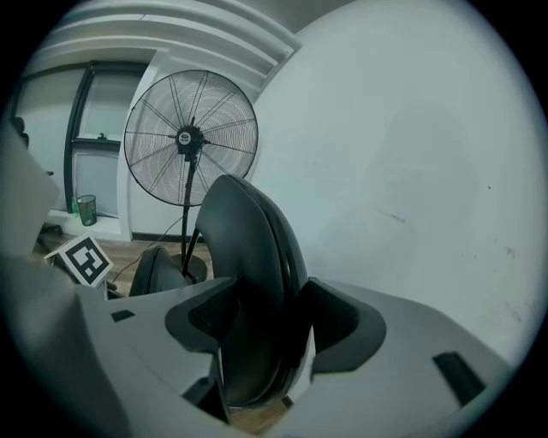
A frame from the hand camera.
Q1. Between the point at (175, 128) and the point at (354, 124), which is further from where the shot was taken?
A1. The point at (175, 128).

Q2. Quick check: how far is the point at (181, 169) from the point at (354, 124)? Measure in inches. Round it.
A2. Roughly 35 inches.

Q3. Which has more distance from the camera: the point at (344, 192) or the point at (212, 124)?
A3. The point at (212, 124).

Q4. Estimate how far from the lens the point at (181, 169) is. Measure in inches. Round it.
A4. Roughly 26 inches.

